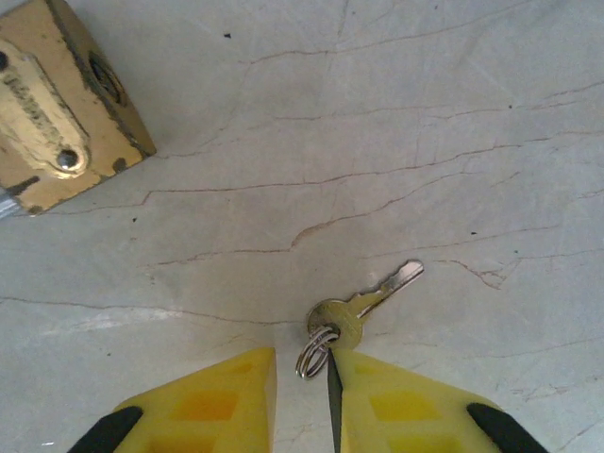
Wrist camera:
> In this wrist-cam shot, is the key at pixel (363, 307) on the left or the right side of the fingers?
Right
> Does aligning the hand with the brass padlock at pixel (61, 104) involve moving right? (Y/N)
N
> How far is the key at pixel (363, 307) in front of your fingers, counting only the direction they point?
~1.1 centimetres
